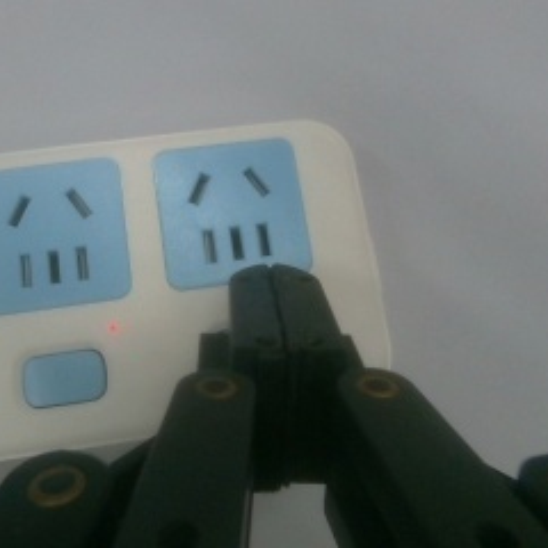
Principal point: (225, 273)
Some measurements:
Q: Could you estimate the x, y, z coordinates of the end socket relative to the camera? I'd like them in centimetres, and the axes are x right, y down, z forward.
A: (0.2, -1.4, 11.6)
Q: in camera coordinates (x right, y down, z forward), what is the position of the small red light? use centimetres.
A: (-2.4, 1.3, 11.0)
